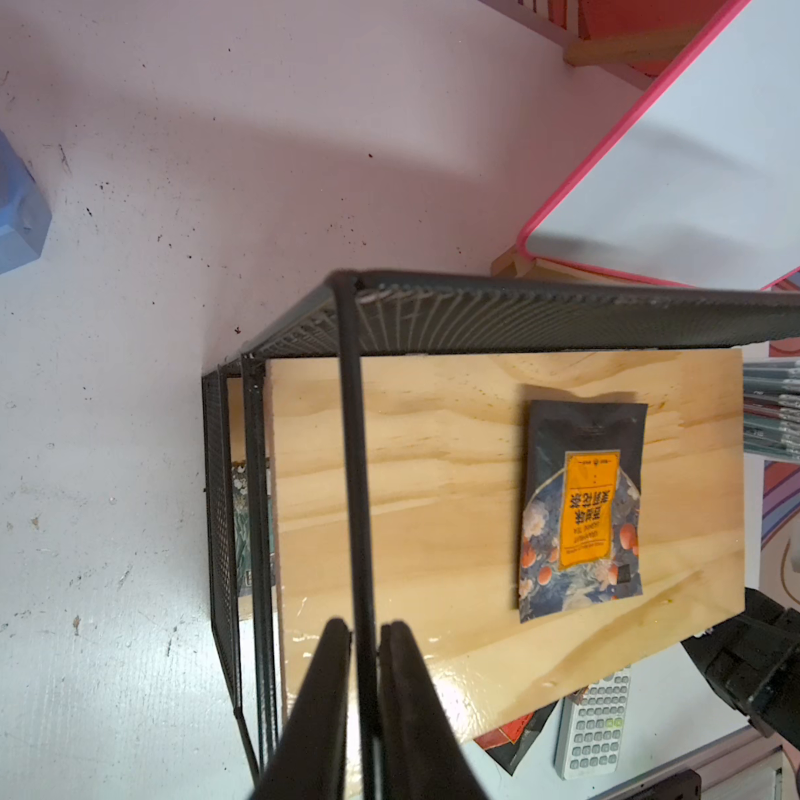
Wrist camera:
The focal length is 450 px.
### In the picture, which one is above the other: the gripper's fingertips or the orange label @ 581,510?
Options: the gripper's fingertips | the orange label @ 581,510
the orange label @ 581,510

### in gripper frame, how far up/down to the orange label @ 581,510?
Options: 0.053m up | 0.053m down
0.053m down

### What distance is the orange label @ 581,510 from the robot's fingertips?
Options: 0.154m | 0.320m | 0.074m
0.154m

